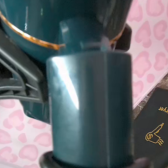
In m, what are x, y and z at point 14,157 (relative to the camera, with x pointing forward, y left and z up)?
(0.680, 0.261, -0.259)

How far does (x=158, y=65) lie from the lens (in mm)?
726

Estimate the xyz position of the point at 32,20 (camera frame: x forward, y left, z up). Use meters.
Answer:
(0.082, 0.021, 0.023)

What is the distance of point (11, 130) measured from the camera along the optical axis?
25.82 inches

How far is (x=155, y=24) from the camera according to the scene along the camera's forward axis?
2.255 feet

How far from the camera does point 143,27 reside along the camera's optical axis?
2.231ft

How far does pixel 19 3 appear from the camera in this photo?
8.0 cm

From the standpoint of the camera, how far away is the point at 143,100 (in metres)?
0.65

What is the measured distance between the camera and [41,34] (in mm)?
85

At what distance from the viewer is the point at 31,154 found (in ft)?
2.28

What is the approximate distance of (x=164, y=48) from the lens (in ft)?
2.35
